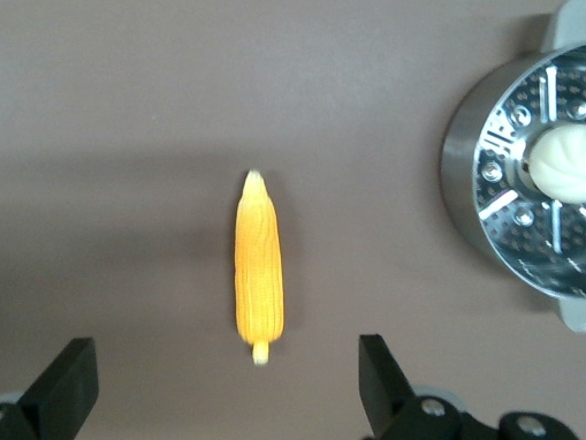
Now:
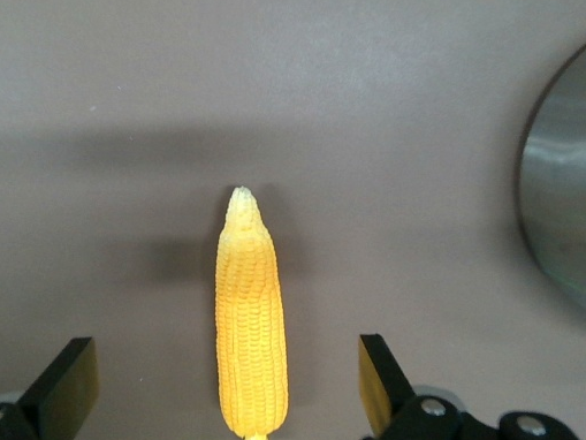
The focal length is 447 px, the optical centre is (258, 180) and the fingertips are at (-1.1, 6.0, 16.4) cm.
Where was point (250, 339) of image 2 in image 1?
[258, 272]
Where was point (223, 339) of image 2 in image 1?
[240, 273]
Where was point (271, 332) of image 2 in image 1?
[272, 268]
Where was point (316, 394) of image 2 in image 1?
[303, 321]
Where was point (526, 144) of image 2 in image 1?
[444, 143]
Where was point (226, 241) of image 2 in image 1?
[243, 206]
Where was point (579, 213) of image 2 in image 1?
[466, 190]
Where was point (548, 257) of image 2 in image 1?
[458, 220]
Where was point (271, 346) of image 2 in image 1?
[272, 278]
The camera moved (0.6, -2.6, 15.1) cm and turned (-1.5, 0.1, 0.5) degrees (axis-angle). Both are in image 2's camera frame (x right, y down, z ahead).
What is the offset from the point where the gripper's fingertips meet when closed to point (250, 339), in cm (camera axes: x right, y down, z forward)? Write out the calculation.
In image 1: (258, 272)
Lens distortion: small
With the camera's turn undone = (258, 272) rotated by (1.5, -0.1, -0.5) degrees = (258, 260)
Shift in y = 260 - 339 = -79 px
Pixels from centre = 260 - 180 = 80 px
Depth = (focal length * move down - pixels from centre * move ahead) / shift = (447 * (-2.6) - 80 * 15.1) / (-79) = (-1162.2 - 1208) / (-79) = -2370.2 / (-79) = 30.0 cm
Right of the camera = (x - centre x) * depth / focal length = (250 - 258) * 30.0 / 447 = -0.5 cm
Down from the camera = (y - centre y) * depth / focal length = (339 - 180) * 30.0 / 447 = 10.7 cm
Offset = (right, down, depth) - fingertips = (-0.5, 10.7, 30.0) - (-1.1, 6.0, 16.4) = (0.6, 4.7, 13.6) cm
If I closed now, would that point be between the fingertips? no
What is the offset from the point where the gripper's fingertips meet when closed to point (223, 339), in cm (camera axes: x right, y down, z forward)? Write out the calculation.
In image 1: (240, 273)
Lens distortion: small
With the camera's turn undone = (240, 273) rotated by (1.5, -0.1, -0.5) degrees = (240, 261)
Shift in y = 261 - 339 = -78 px
Pixels from centre = 261 - 180 = 81 px
Depth = (focal length * move down - pixels from centre * move ahead) / shift = (447 * (-2.6) - 81 * 15.1) / (-78) = (-1162.2 - 1223.1) / (-78) = -2385.3 / (-78) = 30.6 cm
Right of the camera = (x - centre x) * depth / focal length = (223 - 258) * 30.6 / 447 = -2.4 cm
Down from the camera = (y - centre y) * depth / focal length = (339 - 180) * 30.6 / 447 = 10.9 cm
Offset = (right, down, depth) - fingertips = (-2.4, 10.9, 30.6) - (-1.1, 6.0, 16.4) = (-1.3, 4.9, 14.2) cm
If I closed now, would that point be between the fingertips? no
